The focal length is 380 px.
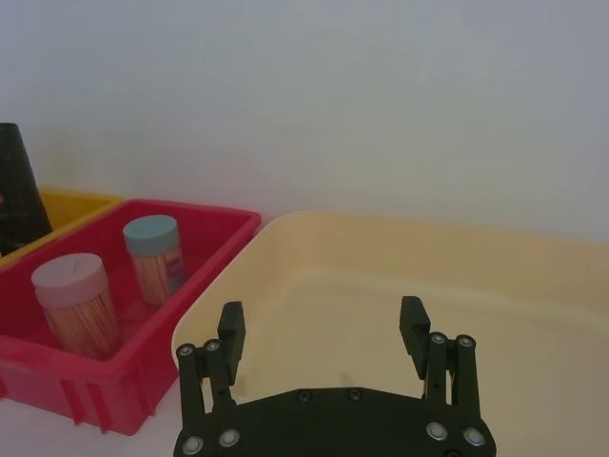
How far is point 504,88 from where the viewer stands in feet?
1.087

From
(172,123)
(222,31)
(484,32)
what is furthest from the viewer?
(172,123)

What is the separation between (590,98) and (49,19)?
21.07 inches

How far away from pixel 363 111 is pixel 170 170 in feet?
0.766

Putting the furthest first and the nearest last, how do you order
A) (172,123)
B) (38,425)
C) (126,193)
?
1. (126,193)
2. (172,123)
3. (38,425)

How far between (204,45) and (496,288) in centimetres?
37.3

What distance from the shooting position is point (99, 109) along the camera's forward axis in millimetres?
428

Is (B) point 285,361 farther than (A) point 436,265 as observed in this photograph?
No

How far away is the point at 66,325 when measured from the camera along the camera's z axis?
0.287m

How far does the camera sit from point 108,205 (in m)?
0.441

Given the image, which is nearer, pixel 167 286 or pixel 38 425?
pixel 38 425

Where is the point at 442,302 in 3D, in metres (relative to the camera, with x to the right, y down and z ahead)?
(0.137, 0.072, 0.367)

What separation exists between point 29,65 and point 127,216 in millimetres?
204

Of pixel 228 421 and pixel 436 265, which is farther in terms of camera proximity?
pixel 436 265

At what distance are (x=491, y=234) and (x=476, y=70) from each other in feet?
0.485

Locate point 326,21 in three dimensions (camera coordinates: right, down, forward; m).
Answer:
(0.023, -0.190, 0.342)

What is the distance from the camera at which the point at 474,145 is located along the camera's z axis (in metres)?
0.357

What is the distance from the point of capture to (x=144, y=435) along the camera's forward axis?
253mm

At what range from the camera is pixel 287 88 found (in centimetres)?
37.5

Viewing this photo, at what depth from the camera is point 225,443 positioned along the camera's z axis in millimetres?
100

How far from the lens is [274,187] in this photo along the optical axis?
1.395 feet

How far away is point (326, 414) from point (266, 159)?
0.336 metres

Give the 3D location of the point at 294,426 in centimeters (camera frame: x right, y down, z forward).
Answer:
(-0.2, 5.5, 10.3)
